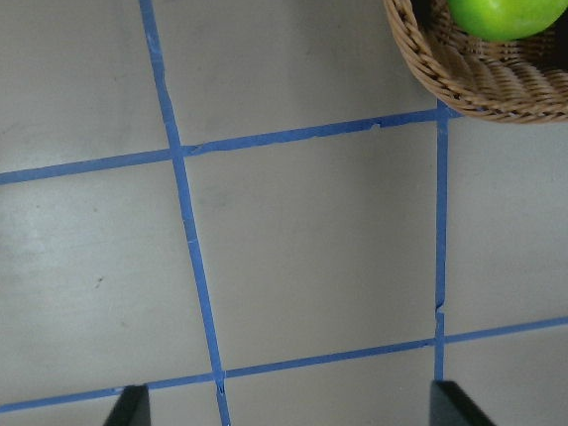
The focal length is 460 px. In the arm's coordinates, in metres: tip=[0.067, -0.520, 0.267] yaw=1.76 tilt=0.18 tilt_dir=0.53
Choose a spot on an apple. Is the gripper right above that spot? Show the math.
Apple: pixel (494, 15)
Going straight down, the gripper lands at: (247, 208)
Offset right in the image: about 0.174 m
Offset up in the image: about 0.150 m
Image right, in the arm's axes = (cos(yaw), sin(yaw)) = (cos(1.76), sin(1.76)) = (-0.188, 0.982)
Image up, in the arm's axes = (-sin(yaw), cos(yaw)) = (-0.982, -0.188)
Move = offset right * image right + offset up * image up = 0.174 * (-0.188, 0.982) + 0.150 * (-0.982, -0.188) = (-0.180, 0.143) m
Target = tip + move = (0.067, -0.520) + (-0.180, 0.143) = (-0.113, -0.377) m
Distance to move = sqrt((-0.180)^2 + 0.143^2) = 0.230 m
Lined up (within 0.02 m)? 0.230 >= 0.02, so no
